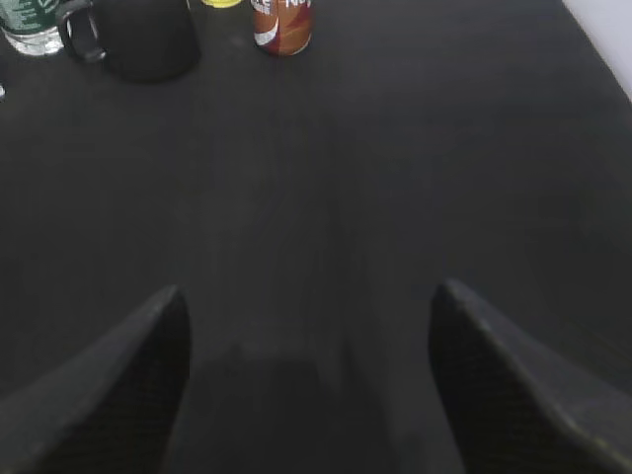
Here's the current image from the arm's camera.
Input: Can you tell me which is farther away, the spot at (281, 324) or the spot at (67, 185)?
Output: the spot at (67, 185)
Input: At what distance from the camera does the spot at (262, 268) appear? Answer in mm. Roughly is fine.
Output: about 326 millimeters
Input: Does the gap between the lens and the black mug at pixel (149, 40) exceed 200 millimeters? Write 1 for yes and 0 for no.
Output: 1
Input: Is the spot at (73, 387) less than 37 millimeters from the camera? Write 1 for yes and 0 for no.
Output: 0
